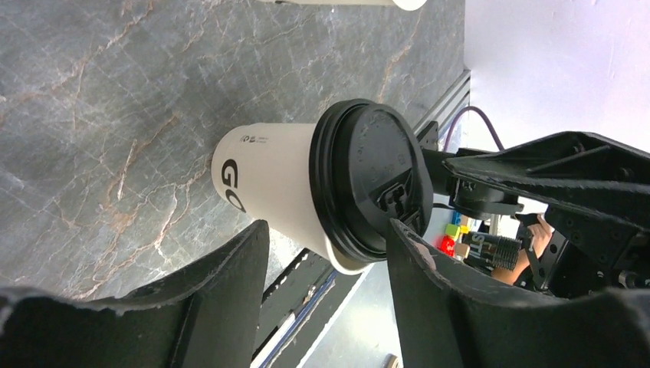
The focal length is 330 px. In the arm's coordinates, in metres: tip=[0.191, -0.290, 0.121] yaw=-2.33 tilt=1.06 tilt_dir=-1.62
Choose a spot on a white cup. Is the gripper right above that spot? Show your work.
White cup: pixel (260, 159)
Where the gripper would land: (314, 222)
Gap right in the picture ≈ 0.010 m (measured in the arm's xy plane; from this camera angle, the point appears left of the landing spot)
Gap up in the picture ≈ 0.023 m
Picture right, in the arm's axes = (cos(yaw), sin(yaw)) = (cos(-2.33), sin(-2.33)) = (-0.688, -0.725)
Picture up, in the arm's axes = (-sin(yaw), cos(yaw)) = (0.725, -0.688)
Move = gap right · picture right + gap up · picture up = 0.010 · (-0.688, -0.725) + 0.023 · (0.725, -0.688) = (0.010, -0.023) m
Target = tip + move = (0.191, -0.290) + (0.010, -0.023) = (0.201, -0.313) m
Length of the move = √(0.010² + (-0.023)²) = 0.025 m
Lined up (within 0.02 m)? 0.025 ≥ 0.02, so no
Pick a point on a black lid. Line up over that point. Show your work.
Black lid: pixel (369, 176)
Where the gripper would land: (314, 222)
Gap right in the picture ≈ 0.028 m
Gap up in the picture ≈ 0.018 m
Picture right, in the arm's axes = (cos(yaw), sin(yaw)) = (cos(-2.33), sin(-2.33)) = (-0.688, -0.725)
Picture up, in the arm's axes = (-sin(yaw), cos(yaw)) = (0.725, -0.688)
Move = gap right · picture right + gap up · picture up = 0.028 · (-0.688, -0.725) + 0.018 · (0.725, -0.688) = (-0.006, -0.033) m
Target = tip + move = (0.191, -0.290) + (-0.006, -0.033) = (0.185, -0.323) m
Length of the move = √((-0.006)² + (-0.033)²) = 0.034 m
Lined up already (within 0.02 m)? 0.034 ≥ 0.02, so no
